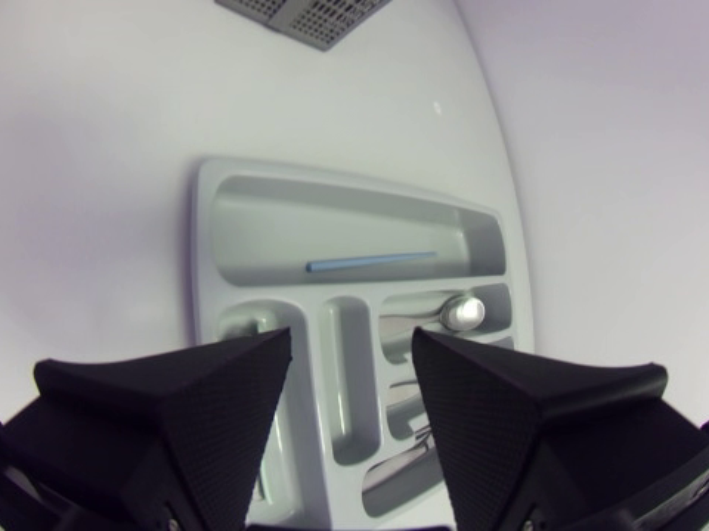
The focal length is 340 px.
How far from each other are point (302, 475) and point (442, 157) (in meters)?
0.417

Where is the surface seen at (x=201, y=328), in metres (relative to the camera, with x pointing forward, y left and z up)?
(0.173, 0.086, -0.036)

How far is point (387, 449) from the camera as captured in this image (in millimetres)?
231

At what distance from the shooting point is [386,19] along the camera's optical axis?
42.9cm

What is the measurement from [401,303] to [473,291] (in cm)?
12.7

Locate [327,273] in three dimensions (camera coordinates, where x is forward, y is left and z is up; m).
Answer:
(0.274, 0.022, -0.007)

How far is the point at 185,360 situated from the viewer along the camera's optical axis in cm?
7.0

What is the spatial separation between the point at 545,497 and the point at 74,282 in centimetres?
23.1

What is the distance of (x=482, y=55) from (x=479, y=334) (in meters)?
0.714

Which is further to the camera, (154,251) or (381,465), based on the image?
(381,465)

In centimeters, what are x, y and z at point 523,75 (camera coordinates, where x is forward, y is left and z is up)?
(60.5, -38.7, 42.8)

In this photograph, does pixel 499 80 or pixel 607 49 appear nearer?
pixel 607 49

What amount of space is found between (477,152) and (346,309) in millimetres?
424

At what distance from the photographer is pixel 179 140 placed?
0.208 m

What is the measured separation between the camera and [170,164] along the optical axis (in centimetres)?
20.2

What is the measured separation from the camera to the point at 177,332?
0.630ft

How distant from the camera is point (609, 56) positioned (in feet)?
1.447

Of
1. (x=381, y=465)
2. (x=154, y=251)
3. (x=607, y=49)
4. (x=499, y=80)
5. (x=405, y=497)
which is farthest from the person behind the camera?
(x=499, y=80)

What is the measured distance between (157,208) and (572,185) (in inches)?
26.43

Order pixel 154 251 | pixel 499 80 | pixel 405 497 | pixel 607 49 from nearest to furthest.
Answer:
pixel 154 251, pixel 405 497, pixel 607 49, pixel 499 80

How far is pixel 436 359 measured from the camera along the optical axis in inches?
3.82

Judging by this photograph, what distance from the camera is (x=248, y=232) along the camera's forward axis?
23.5cm

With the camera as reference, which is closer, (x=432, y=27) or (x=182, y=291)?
(x=182, y=291)
